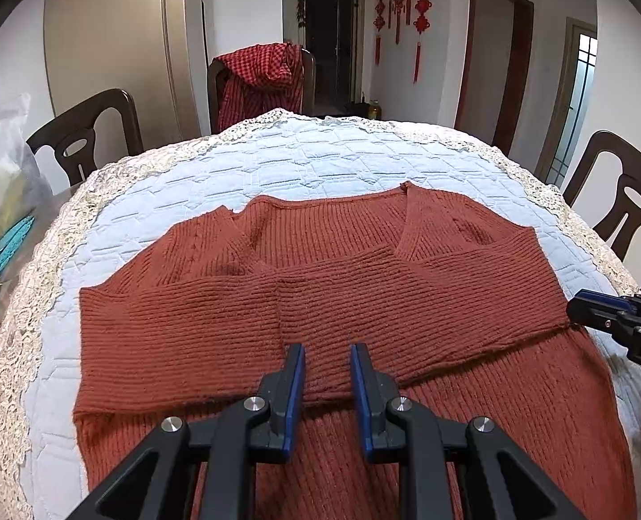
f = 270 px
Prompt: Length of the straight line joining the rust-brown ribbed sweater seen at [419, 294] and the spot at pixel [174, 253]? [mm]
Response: From the rust-brown ribbed sweater seen at [419, 294] to the spot at pixel [174, 253] it is 176 mm.

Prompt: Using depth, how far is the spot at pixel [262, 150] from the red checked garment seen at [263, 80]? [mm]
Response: Straight-line distance, the spot at pixel [262, 150] to the red checked garment seen at [263, 80]: 574 mm.

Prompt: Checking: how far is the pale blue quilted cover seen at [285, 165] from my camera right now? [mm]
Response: Measured from the camera, the pale blue quilted cover seen at [285, 165] is 311 mm away.

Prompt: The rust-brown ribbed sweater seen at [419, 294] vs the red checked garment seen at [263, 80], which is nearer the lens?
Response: Between the rust-brown ribbed sweater seen at [419, 294] and the red checked garment seen at [263, 80], the one closer to the camera is the rust-brown ribbed sweater.

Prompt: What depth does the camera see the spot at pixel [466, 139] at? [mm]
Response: From the viewpoint of this photo, the spot at pixel [466, 139] is 452 mm away.

